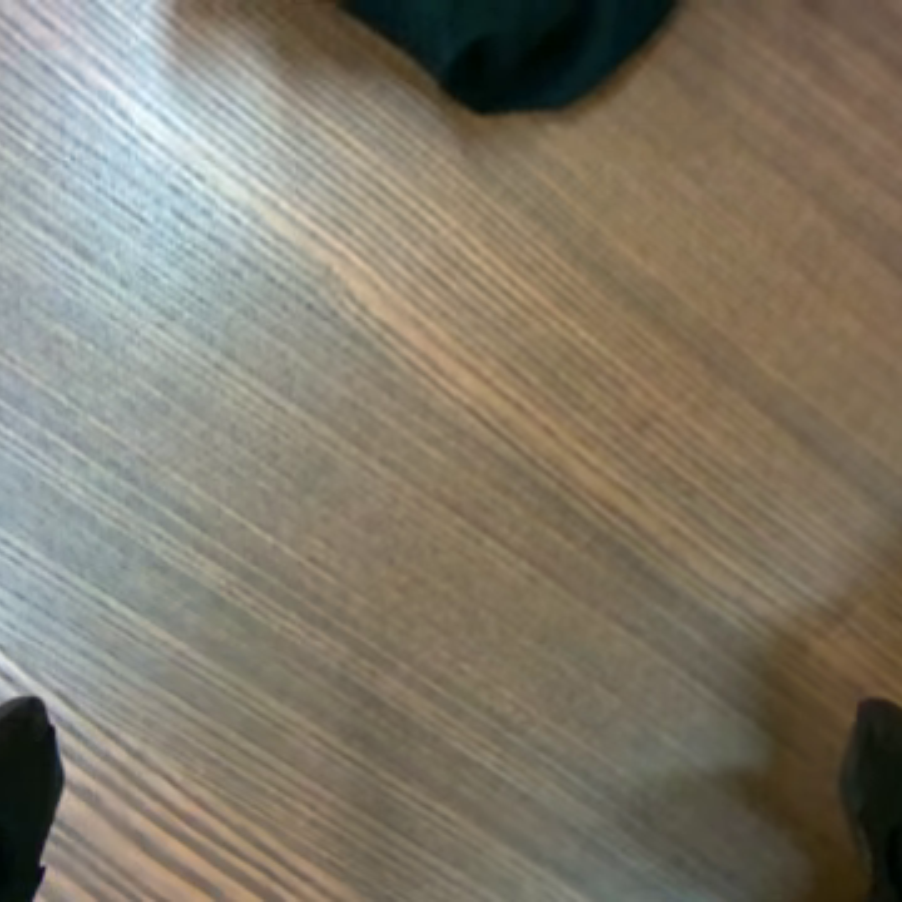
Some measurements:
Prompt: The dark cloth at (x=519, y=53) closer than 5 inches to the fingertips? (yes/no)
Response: no

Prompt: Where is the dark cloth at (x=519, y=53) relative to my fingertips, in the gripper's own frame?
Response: right 0.6 inches, up 2.9 inches, forward 5.3 inches

